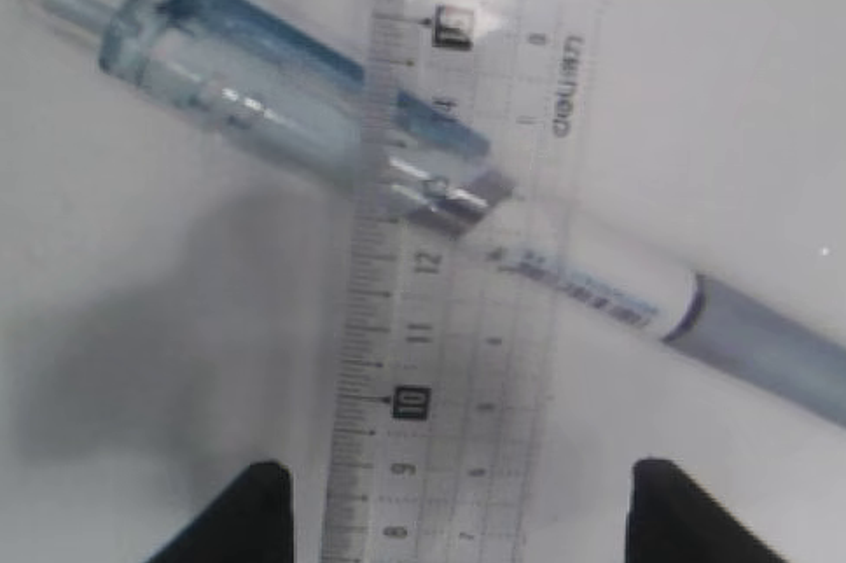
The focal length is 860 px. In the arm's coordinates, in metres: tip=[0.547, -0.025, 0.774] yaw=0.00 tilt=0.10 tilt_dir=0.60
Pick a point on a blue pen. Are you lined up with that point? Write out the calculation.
Blue pen: pixel (481, 221)
Going straight down, the gripper lands at: (456, 484)
Error right in the picture ≈ 0.003 m
Error up in the picture ≈ 0.041 m
Picture right, in the arm's axes = (cos(yaw), sin(yaw)) = (cos(0.00), sin(0.00)) = (1.000, 0.000)
Picture up, in the arm's axes = (-sin(yaw), cos(yaw)) = (0.000, 1.000)
Move = error right * picture right + error up * picture up = 0.003 * (1.000, 0.000) + 0.041 * (0.000, 1.000) = (0.003, 0.041) m
Target = tip + move = (0.547, -0.025) + (0.003, 0.041) = (0.550, 0.016) m
Length of the move = sqrt(0.003^2 + 0.041^2) = 0.041 m
Lined up (within 0.02 m)? 0.041 >= 0.02, so no
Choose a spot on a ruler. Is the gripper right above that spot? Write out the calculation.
Ruler: pixel (455, 361)
Going straight down, the gripper lands at: (456, 484)
Error right in the picture ≈ 0.000 m
Error up in the picture ≈ 0.020 m
Picture right, in the arm's axes = (cos(yaw), sin(yaw)) = (cos(0.00), sin(0.00)) = (1.000, 0.000)
Picture up, in the arm's axes = (-sin(yaw), cos(yaw)) = (0.000, 1.000)
Move = error right * picture right + error up * picture up = 0.000 * (1.000, 0.000) + 0.020 * (0.000, 1.000) = (0.000, 0.020) m
Target = tip + move = (0.547, -0.025) + (0.000, 0.020) = (0.547, -0.005) m
Length of the move = sqrt(0.000^2 + 0.020^2) = 0.02000 m
Lined up (within 0.02 m)? 0.02000 >= 0.02, so no
